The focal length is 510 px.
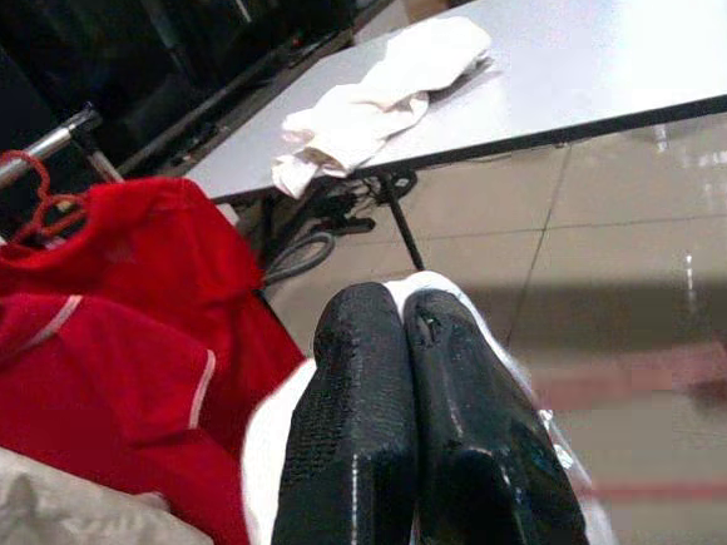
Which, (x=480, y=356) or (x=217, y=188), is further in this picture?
(x=217, y=188)

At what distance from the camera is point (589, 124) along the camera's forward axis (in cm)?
46.9

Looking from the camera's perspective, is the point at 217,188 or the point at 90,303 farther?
the point at 217,188

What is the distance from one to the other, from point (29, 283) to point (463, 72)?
63.8 cm

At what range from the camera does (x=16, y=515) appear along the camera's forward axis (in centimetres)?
50.3

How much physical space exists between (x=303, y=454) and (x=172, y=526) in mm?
690

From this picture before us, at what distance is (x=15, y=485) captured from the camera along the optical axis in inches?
19.37

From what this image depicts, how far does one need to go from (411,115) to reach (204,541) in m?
0.635

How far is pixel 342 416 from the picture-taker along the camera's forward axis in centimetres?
6.1

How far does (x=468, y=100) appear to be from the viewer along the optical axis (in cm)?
63.5

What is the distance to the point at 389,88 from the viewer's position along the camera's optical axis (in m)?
0.666

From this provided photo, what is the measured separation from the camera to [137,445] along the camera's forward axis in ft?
2.080

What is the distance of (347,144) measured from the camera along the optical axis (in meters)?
0.618

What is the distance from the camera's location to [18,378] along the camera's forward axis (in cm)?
57.9

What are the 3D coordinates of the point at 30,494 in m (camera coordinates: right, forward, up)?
(-0.335, 0.504, -0.224)

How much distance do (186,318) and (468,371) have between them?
28.39 inches

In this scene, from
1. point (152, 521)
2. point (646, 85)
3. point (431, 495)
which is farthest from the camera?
point (152, 521)

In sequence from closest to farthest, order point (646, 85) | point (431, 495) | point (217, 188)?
point (431, 495) < point (646, 85) < point (217, 188)

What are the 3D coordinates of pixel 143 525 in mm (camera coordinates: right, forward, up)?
(-262, 598, -302)

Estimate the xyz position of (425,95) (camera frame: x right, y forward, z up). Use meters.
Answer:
(0.083, 0.673, 0.235)

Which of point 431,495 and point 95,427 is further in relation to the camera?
point 95,427

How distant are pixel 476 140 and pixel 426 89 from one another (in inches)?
6.49

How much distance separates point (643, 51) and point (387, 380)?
0.601 m
